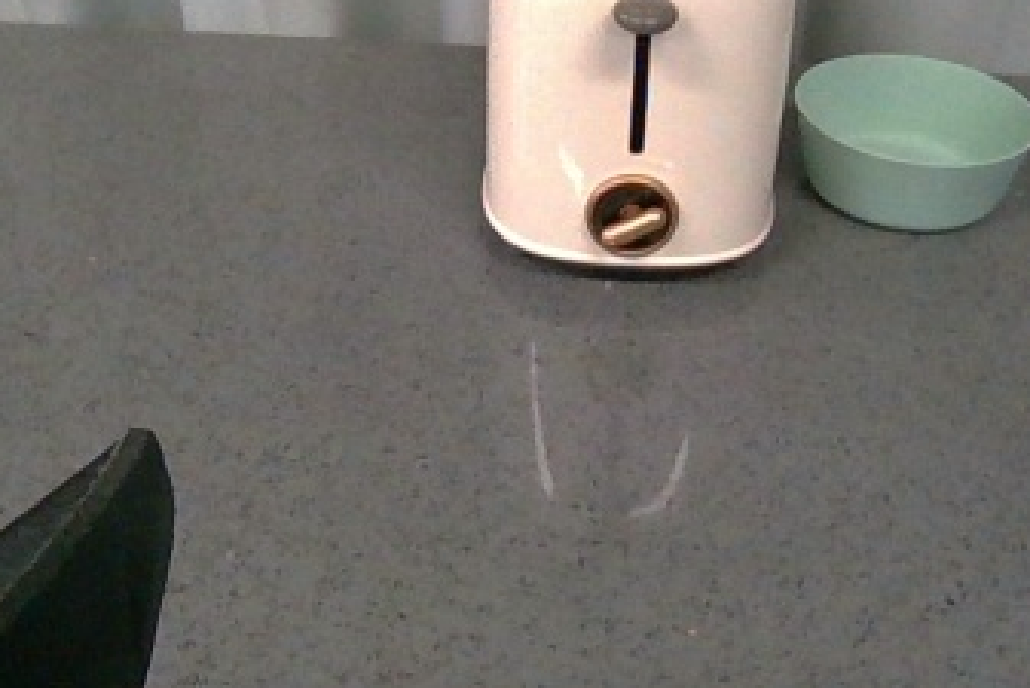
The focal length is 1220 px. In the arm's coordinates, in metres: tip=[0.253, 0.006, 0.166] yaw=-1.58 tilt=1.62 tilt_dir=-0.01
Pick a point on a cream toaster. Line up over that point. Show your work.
Cream toaster: at (643, 7)
Spot straight below the gripper: below the image
Gap right in the image ≈ 0.034 m
Gap up in the image ≈ 0.366 m
Image right, in the arm's axes = (cos(yaw), sin(yaw)) = (cos(-1.58), sin(-1.58)) = (-0.009, -1.000)
Image up, in the arm's axes = (-sin(yaw), cos(yaw)) = (1.000, -0.009)
Move = gap right × image right + gap up × image up = 0.034 × (-0.009, -1.000) + 0.366 × (1.000, -0.009) = (0.366, -0.037) m
Target = tip + move = (0.253, 0.006) + (0.366, -0.037) = (0.619, -0.031) m
Distance to move = √(0.366² + (-0.037)²) = 0.368 m
Lined up to begin with (within 0.02 m)? 0.368 ≥ 0.02, so no
